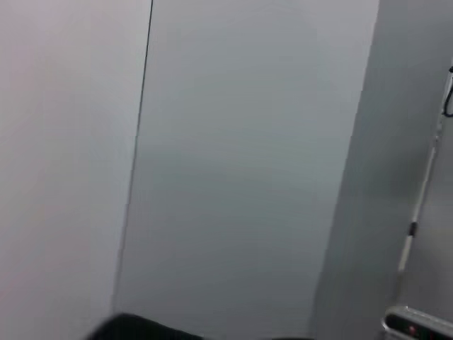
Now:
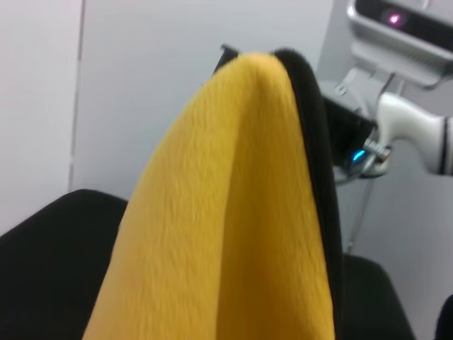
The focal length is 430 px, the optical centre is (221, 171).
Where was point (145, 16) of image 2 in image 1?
[183, 173]
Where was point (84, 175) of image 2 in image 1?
[128, 304]
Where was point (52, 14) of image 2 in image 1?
[107, 180]
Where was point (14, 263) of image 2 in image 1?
out of view
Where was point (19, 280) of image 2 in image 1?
out of view
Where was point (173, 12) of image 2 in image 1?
[206, 169]
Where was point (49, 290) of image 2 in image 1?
out of view
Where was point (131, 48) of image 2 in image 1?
[170, 198]
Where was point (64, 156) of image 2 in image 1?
[111, 289]
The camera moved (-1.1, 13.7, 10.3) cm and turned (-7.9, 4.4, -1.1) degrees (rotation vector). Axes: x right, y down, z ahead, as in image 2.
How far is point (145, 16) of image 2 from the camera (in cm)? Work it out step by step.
In image 1: (183, 173)
Lens distortion: small
With the camera's turn undone = (183, 173) rotated by (7.9, -4.4, 1.1) degrees = (149, 112)
Parallax in y = 112 - 16 = 96 px
Pixels from centre = 112 - 171 = -59 px
Depth = (focal length * move down - pixels from centre * move ahead) / parallax = (430 * 13.7 - (-59) * 10.3) / 96 = (5891 - (-607.7)) / 96 = 6498.7 / 96 = 67.7 cm
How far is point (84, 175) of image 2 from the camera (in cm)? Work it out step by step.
In image 1: (128, 304)
Lens distortion: small
With the camera's turn undone = (128, 304) rotated by (7.9, -4.4, 1.1) degrees = (94, 241)
Parallax in y = 241 - 175 = 66 px
Pixels from centre = 241 - 171 = 70 px
Depth = (focal length * move down - pixels from centre * move ahead) / parallax = (430 * 13.7 - 70 * 10.3) / 66 = (5891 - 721) / 66 = 5170 / 66 = 78.3 cm
